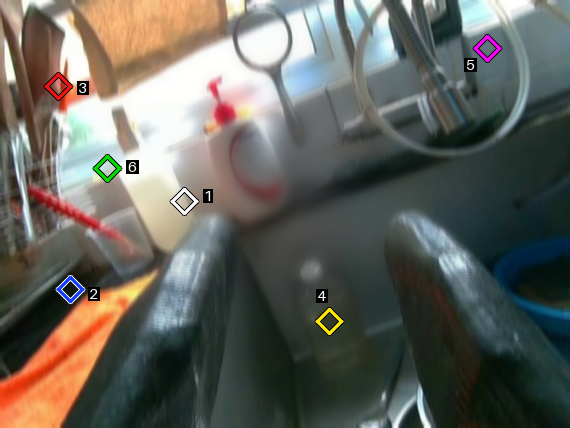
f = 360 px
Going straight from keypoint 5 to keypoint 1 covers 47.2 cm.
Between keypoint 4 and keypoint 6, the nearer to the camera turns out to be keypoint 4.
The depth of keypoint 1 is 51.0 cm.
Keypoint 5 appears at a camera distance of 48.1 cm.
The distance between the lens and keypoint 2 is 50.6 cm.
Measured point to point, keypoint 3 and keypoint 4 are 47.5 cm apart.
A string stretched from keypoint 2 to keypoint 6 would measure 20.7 cm.
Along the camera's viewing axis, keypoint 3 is 46.7 cm out.
